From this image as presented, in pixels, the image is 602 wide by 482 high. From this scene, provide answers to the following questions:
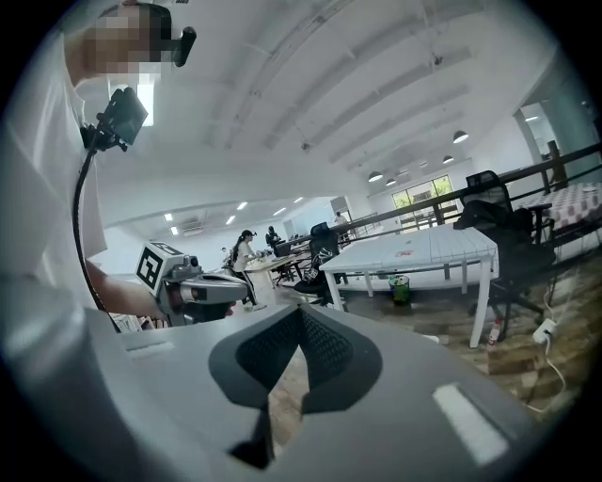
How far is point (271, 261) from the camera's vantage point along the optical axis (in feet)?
9.382

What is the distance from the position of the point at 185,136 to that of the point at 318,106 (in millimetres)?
2859

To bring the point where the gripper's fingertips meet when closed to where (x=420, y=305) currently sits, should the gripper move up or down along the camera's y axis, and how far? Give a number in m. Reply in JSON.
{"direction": "down", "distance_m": 0.656}

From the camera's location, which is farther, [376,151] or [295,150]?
[376,151]

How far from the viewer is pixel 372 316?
4.341 ft

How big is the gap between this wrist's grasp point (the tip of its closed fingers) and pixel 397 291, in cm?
170.5

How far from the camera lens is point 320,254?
169.1 cm

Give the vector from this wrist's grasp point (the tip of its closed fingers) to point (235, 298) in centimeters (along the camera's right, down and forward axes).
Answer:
(-8.7, 3.8, 8.3)

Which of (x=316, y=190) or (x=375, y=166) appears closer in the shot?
(x=316, y=190)

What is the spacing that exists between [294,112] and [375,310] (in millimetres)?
3842

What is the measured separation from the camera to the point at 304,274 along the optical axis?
1699 millimetres

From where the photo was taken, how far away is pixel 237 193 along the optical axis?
281.4 centimetres

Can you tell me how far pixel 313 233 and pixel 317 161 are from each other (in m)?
3.551

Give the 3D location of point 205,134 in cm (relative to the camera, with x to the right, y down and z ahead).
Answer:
(-188.4, -205.8, 217.4)

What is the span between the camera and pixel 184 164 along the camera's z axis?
2.191m

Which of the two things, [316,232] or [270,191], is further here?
[270,191]

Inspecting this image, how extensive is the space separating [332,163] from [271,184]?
3.018m

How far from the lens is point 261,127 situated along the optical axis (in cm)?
271.1

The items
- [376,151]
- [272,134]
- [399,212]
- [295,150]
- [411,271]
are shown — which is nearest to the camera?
[399,212]

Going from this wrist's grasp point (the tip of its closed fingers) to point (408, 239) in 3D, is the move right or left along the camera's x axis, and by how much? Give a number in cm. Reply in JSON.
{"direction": "right", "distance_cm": 94.8}

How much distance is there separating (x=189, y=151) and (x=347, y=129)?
4127 mm

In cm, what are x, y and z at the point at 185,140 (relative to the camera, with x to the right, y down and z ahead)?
(-229.4, -193.9, 208.1)

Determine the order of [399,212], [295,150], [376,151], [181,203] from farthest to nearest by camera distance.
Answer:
1. [376,151]
2. [295,150]
3. [181,203]
4. [399,212]

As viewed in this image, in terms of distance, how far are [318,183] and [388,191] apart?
3.582 m

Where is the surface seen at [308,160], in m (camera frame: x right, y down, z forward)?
(0.299, -2.508, 4.340)

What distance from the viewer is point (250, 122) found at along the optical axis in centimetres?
246.4

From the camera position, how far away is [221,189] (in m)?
2.607
